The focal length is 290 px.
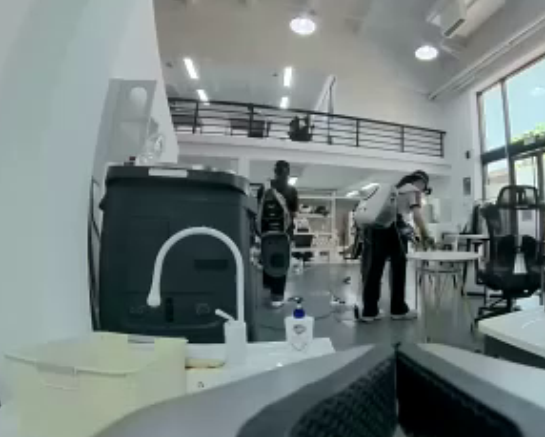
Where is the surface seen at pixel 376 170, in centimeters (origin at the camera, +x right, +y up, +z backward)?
(229.6, 108.8, -618.5)

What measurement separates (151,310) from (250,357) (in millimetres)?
439

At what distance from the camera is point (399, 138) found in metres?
6.124

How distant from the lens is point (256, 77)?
604.9 centimetres

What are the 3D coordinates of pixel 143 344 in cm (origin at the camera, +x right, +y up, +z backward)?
(-33.8, -31.0, -73.9)

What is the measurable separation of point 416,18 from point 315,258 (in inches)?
220.15

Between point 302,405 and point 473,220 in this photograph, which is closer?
point 302,405

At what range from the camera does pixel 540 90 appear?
11.356 ft

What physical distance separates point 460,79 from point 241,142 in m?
5.098

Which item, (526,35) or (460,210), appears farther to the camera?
(460,210)

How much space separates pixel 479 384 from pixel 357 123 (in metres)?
6.664

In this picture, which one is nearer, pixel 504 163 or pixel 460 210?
pixel 504 163

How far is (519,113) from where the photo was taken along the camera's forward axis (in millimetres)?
4054

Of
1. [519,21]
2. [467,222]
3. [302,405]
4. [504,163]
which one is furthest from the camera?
[467,222]

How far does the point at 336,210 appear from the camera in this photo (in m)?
6.356

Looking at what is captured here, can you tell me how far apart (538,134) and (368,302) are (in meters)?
4.637

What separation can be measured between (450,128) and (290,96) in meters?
3.941

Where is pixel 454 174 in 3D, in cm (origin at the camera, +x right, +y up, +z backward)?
(418.9, 103.0, -576.1)

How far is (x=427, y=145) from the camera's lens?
241.99 inches

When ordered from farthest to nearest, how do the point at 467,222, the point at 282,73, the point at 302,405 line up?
the point at 282,73 → the point at 467,222 → the point at 302,405

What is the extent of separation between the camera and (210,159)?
20.633ft

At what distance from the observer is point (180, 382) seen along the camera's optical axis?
652 millimetres

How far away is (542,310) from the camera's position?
804 mm
